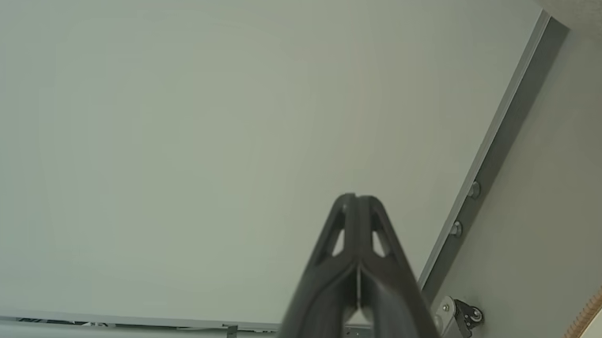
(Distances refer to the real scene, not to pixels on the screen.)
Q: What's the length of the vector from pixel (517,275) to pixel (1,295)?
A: about 39.3 inches
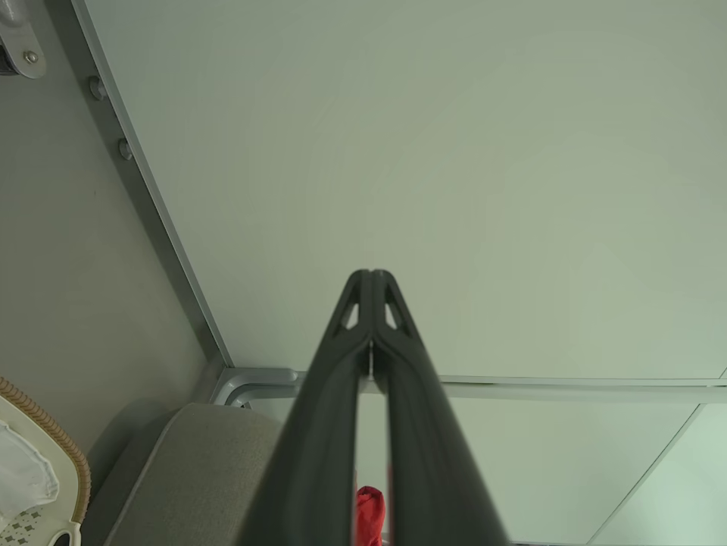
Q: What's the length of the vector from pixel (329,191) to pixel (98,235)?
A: about 15.5 inches
